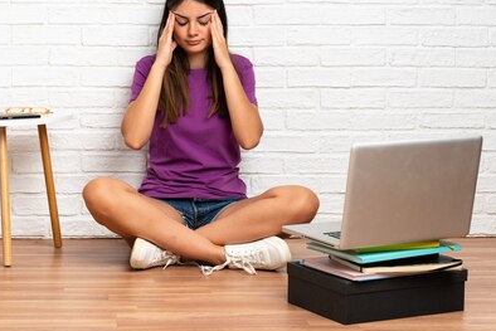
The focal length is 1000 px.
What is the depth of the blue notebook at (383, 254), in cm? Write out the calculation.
Opposite edges: (309, 249), (460, 248)
Physical size ≈ 36.5 cm
Apparent size = √((460 - 309)² + (249 - 248)²) = 151 px
Distance = focal length × physical size / apparent size = 1000 × 36.5 / 151 = 241.7 cm
